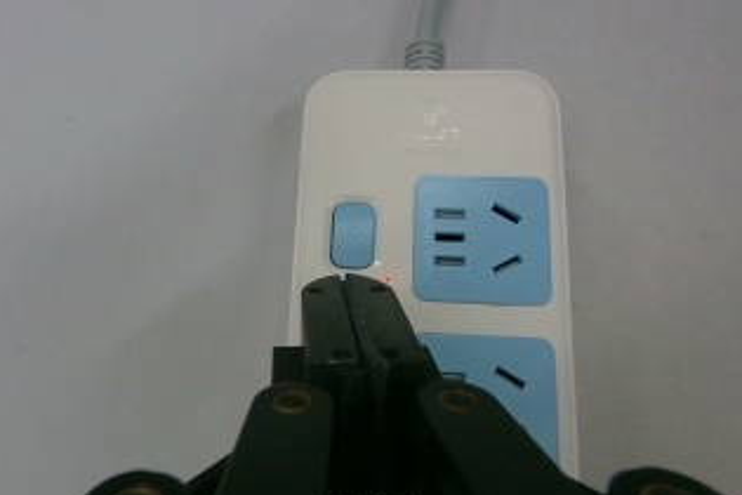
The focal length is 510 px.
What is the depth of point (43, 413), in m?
0.16
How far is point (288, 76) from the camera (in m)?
0.19
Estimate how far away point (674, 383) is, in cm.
14.9
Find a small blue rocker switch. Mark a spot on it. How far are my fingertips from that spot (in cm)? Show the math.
Where the fingertips would meet: at (345, 317), depth: about 11.4 cm
Small blue rocker switch: at (356, 232), depth: about 13.9 cm
Ahead = object depth - fingertip depth = 13.9 - 11.4 = 2.5 cm
Right of the fingertips: about 0.5 cm
Down from the fingertips: about -2.1 cm
Total distance = sqrt(ahead^2 + right^2 + down^2) = sqrt(2.5^2 + 0.5^2 + (-2.1)^2) = 3.3 cm
